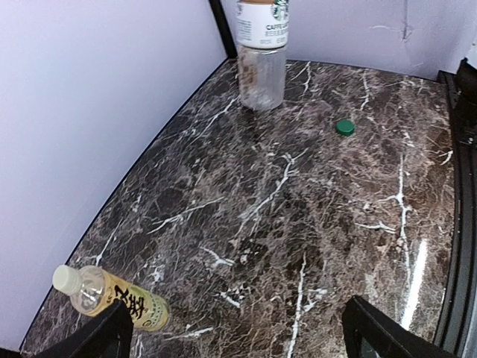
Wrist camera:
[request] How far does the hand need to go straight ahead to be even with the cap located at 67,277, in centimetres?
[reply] ~9.3 cm
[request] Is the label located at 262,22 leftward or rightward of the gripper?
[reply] right
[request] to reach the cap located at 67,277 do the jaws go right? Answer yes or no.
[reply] no
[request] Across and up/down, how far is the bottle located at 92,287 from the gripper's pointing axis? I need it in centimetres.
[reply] left 16.1 cm / down 12.1 cm
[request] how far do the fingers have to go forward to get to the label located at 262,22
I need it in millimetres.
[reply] ~186 mm
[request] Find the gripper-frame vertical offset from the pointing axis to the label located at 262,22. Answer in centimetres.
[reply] up 13.7 cm
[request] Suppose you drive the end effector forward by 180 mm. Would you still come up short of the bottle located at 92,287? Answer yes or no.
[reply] no
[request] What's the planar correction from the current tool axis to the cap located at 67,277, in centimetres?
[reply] left 17.6 cm / down 9.5 cm
